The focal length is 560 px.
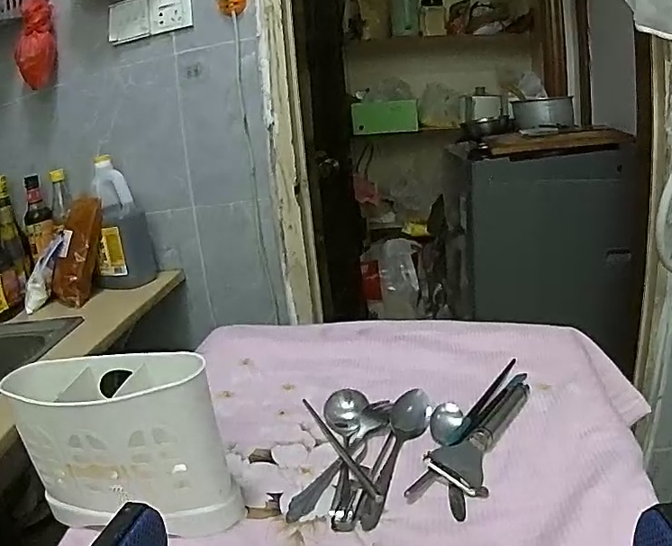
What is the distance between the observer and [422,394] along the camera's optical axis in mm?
500

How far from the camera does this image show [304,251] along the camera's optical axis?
40.64 inches

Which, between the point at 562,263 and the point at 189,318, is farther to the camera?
the point at 562,263

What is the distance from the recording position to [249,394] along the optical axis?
56.2 centimetres

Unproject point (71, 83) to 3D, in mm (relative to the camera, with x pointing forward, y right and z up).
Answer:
(964, -525, 387)

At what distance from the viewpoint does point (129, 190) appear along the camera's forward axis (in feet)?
3.154

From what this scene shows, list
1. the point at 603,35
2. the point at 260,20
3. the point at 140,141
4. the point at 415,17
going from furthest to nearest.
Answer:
1. the point at 415,17
2. the point at 603,35
3. the point at 140,141
4. the point at 260,20

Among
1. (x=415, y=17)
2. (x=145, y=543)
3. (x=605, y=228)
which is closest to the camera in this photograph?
(x=145, y=543)

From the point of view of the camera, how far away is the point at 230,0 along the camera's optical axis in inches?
34.19

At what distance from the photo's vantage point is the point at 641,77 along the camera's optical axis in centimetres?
90.8

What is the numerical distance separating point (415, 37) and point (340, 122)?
55.3cm

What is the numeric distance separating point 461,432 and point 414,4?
1.964 metres

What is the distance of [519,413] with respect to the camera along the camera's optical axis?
481 mm

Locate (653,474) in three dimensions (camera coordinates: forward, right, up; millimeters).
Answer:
(1046, 718, -442)

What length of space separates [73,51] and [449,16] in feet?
5.012

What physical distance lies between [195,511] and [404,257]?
1.606 metres

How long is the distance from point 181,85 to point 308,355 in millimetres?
599

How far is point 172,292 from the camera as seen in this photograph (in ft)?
3.495

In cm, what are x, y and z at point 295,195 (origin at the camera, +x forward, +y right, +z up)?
(99.7, -7.5, 14.0)

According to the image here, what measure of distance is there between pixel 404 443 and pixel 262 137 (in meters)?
0.661

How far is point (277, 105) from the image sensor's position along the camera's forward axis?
3.112 ft

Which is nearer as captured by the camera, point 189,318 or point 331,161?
point 189,318

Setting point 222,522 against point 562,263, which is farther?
point 562,263
